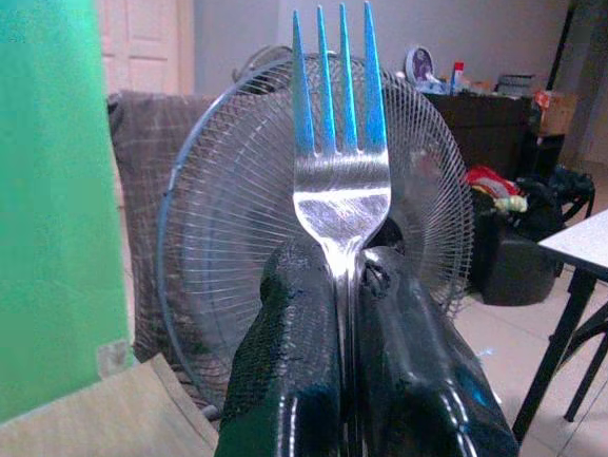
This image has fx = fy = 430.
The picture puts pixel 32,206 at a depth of 261 millimeters.
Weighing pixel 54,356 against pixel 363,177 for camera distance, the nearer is pixel 363,177.
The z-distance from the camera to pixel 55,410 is 311 millimeters.
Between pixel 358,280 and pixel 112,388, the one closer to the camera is pixel 358,280.
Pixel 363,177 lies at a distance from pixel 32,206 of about 232 millimeters.
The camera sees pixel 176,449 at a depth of 289 millimeters.
